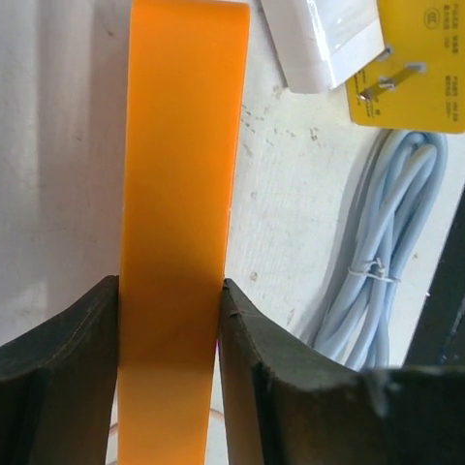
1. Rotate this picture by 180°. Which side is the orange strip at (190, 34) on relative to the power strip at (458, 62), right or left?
right
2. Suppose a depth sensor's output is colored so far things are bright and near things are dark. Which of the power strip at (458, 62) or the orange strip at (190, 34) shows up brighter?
the power strip
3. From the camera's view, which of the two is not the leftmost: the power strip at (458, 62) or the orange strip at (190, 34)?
the power strip
